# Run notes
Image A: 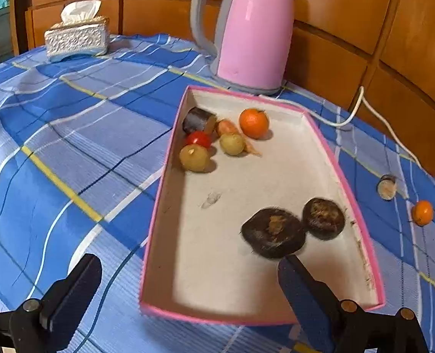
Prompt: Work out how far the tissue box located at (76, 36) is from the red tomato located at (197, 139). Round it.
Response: 0.49 m

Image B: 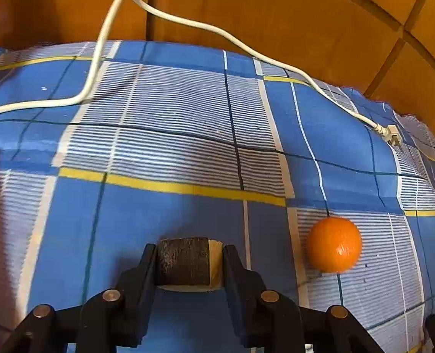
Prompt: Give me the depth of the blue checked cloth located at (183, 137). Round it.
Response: 0.18 m

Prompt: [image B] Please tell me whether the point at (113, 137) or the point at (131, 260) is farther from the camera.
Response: The point at (113, 137)

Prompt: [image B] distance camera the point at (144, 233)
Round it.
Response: 0.13 m

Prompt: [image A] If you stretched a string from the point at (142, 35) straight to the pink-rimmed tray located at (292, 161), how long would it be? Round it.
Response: 0.67 m

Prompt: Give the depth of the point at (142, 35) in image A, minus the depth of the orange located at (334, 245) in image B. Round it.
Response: 0.51 m

